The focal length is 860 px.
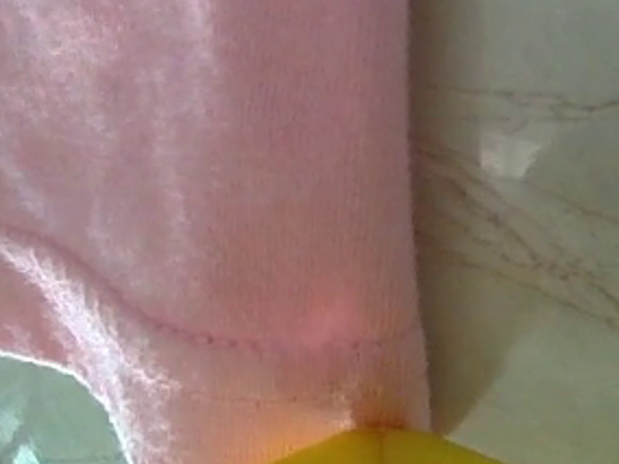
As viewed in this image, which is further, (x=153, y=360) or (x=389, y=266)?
(x=153, y=360)

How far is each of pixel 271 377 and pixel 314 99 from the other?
3.3 centimetres

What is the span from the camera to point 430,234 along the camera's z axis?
85 millimetres

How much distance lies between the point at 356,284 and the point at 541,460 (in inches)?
1.05

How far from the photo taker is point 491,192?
0.256ft

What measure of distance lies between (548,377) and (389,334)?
0.053 ft

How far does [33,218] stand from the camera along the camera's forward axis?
123mm

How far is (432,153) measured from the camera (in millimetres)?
80

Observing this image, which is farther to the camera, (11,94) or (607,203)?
(11,94)

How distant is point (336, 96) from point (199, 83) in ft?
0.057

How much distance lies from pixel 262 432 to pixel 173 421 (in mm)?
15

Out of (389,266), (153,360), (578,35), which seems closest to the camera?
(578,35)

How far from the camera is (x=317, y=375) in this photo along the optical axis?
0.094 meters

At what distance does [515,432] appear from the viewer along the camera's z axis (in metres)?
0.089

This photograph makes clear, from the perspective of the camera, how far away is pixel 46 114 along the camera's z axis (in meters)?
0.113

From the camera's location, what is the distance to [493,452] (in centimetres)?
9.3

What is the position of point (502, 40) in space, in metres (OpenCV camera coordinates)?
(0.016, -0.016, 0.070)

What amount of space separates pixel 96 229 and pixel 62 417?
0.197 ft

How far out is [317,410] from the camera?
3.78 inches

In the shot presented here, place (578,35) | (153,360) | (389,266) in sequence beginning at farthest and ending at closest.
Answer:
(153,360) > (389,266) > (578,35)

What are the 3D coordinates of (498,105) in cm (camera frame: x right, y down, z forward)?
(1.6, -1.1, 7.3)

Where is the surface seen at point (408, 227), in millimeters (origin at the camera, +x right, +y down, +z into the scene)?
(10, -1, 84)
